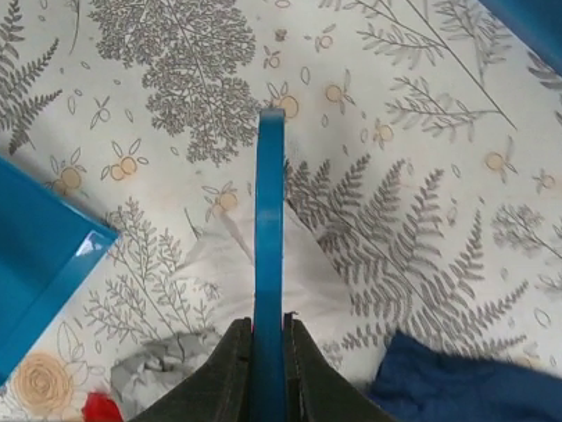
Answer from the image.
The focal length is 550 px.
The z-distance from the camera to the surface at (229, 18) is 30 cm.
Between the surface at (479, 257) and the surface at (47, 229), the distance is 24 cm.
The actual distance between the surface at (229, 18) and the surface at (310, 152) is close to 8 cm.
